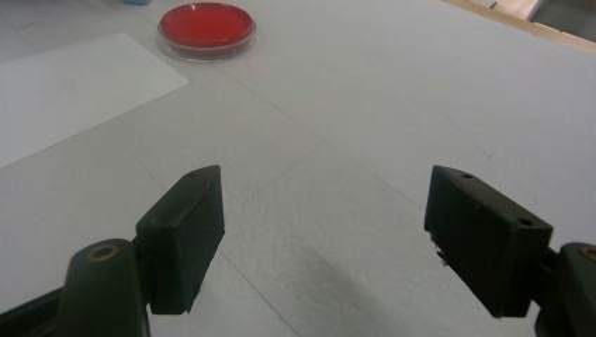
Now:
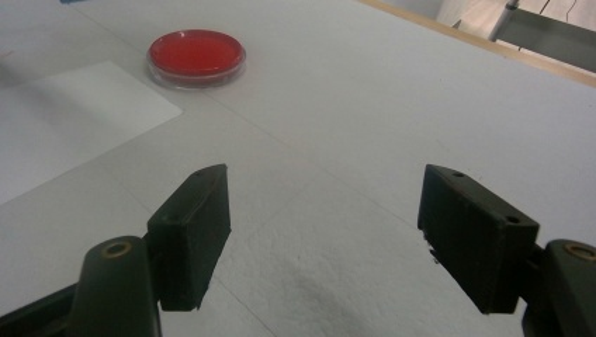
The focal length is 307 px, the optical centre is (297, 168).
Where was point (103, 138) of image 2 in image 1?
[111, 104]
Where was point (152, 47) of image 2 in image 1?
[163, 18]
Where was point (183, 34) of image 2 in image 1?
[194, 6]
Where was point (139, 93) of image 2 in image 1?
[149, 63]
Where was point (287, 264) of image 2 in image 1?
[279, 230]
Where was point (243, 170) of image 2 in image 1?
[244, 139]
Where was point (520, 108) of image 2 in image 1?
[544, 88]
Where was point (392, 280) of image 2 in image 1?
[385, 251]
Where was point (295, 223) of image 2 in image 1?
[291, 192]
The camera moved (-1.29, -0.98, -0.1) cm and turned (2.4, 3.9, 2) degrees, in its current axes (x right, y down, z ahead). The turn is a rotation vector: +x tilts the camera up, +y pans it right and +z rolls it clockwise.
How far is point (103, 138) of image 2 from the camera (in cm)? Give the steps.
In image 1: (111, 104)
Lens distortion: small
Corrected for the turn = (111, 104) rotated by (-2.4, -3.9, -2) degrees = (81, 122)
Shift in x = 81 - 103 = -22 px
Pixels from centre = 81 - 297 = -216 px
Depth = (focal length * move right - pixels from centre * move ahead) / shift = (307 * (-1.29) - (-216) * (-0.1)) / (-22) = (-396.03 - 21.6) / (-22) = -417.63 / (-22) = 19.0 cm
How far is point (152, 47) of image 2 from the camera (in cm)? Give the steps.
In image 1: (163, 18)
Lens distortion: small
Corrected for the turn = (163, 18) rotated by (-2.4, -3.9, -2) degrees = (135, 34)
Shift in x = 135 - 152 = -17 px
Pixels from centre = 135 - 297 = -162 px
Depth = (focal length * move right - pixels from centre * move ahead) / shift = (307 * (-1.29) - (-162) * (-0.1)) / (-17) = (-396.03 - 16.2) / (-17) = -412.23 / (-17) = 24.2 cm
